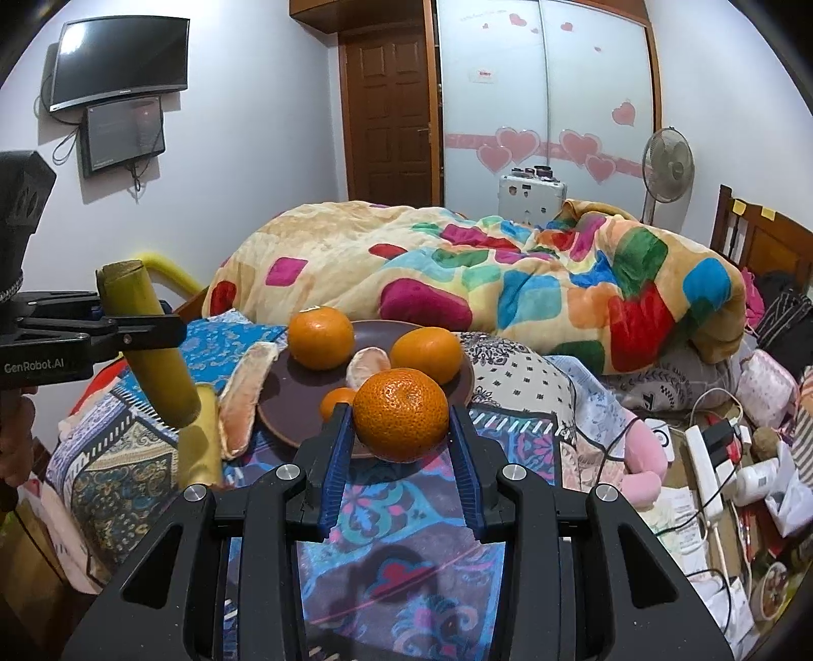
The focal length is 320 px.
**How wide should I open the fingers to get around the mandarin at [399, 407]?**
3.4 centimeters.

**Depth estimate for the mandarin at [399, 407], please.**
10.7 centimeters.

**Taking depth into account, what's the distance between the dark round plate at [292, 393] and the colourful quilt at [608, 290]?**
55.4 centimeters.

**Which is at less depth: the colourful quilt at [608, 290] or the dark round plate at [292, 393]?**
The dark round plate.

